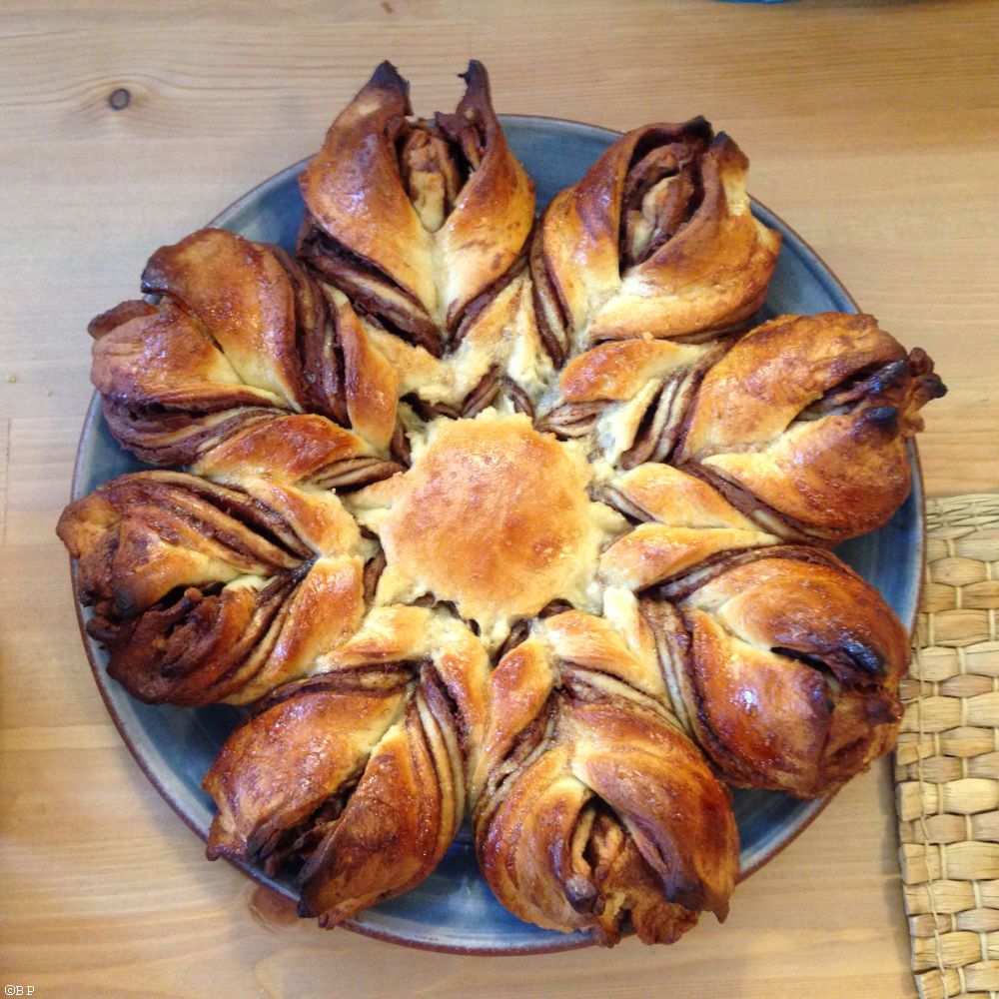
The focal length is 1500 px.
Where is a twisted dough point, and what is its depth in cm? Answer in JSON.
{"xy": [598, 789], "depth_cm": 48.6}
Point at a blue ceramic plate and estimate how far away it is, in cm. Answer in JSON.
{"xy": [457, 877], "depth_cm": 53.9}
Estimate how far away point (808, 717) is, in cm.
48.3
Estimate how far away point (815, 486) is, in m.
0.513
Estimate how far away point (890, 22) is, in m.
0.650
